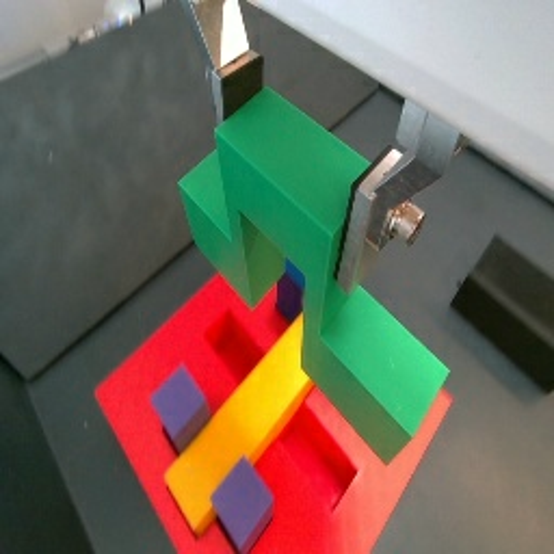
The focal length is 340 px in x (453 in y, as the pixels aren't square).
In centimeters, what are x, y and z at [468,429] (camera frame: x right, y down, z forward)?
(20.5, 11.6, 34.7)

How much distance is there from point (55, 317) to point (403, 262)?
419 millimetres

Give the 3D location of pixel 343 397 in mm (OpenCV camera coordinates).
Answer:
(38, 46, 176)

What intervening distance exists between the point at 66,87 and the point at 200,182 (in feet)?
0.838

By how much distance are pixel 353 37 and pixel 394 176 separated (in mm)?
37

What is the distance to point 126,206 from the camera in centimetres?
40.0

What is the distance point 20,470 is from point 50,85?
283 mm

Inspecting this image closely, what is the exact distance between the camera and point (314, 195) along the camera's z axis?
12.6cm

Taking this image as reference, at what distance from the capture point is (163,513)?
0.260 meters

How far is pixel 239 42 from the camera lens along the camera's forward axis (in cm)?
14.3

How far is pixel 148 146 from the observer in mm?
409

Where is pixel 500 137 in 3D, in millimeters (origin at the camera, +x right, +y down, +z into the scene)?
(41, -19, 60)

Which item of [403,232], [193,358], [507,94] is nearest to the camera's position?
[507,94]

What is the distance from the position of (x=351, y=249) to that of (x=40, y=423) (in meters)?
0.366

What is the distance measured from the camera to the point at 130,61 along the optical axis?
1.287 feet

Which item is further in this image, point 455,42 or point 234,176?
point 234,176

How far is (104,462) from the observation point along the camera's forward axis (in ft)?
1.078

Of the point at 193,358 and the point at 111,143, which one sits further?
the point at 111,143

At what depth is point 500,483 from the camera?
1.062 feet

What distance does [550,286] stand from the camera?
39.1cm

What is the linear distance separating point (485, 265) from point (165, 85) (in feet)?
1.428

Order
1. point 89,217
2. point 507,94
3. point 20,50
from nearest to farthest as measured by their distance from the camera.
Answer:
point 507,94 → point 89,217 → point 20,50

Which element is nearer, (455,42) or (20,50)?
(455,42)
